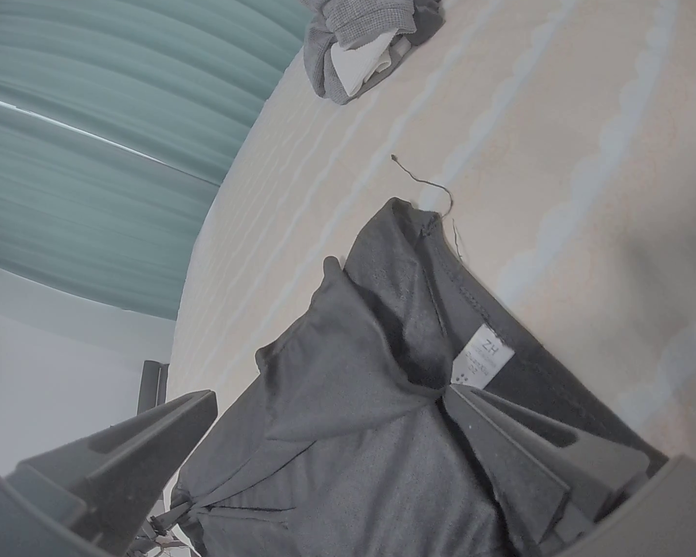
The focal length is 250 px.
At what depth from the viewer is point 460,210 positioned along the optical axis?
0.453 feet

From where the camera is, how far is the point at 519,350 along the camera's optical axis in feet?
0.318

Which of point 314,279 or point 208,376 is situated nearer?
point 314,279

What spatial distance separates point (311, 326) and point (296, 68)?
3.021ft

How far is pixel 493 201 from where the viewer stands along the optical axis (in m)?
0.123

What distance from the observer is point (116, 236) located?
1416 millimetres

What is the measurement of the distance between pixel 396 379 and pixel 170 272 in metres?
2.281

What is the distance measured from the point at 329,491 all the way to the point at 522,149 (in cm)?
23.4

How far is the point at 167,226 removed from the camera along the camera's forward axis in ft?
5.033

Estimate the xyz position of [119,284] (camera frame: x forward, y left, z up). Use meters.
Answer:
(1.705, 2.000, -0.074)

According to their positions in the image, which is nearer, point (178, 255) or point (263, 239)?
point (263, 239)

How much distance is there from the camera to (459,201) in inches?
5.51

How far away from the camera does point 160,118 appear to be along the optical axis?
1.027 metres

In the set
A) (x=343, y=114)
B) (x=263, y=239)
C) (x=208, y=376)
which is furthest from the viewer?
(x=208, y=376)

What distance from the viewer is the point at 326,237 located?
0.774ft

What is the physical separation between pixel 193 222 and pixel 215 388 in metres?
1.602

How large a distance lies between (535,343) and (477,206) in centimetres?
7.7

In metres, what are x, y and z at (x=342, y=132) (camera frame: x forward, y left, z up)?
(0.273, 0.004, 0.173)

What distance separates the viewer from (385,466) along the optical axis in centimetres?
11.4

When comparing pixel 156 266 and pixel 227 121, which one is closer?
pixel 227 121

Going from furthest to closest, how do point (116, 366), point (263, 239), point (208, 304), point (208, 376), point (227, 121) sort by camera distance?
point (116, 366), point (227, 121), point (208, 304), point (208, 376), point (263, 239)

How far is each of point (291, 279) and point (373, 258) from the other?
13.7cm

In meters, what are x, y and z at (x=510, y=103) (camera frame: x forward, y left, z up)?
(0.121, -0.103, 0.105)
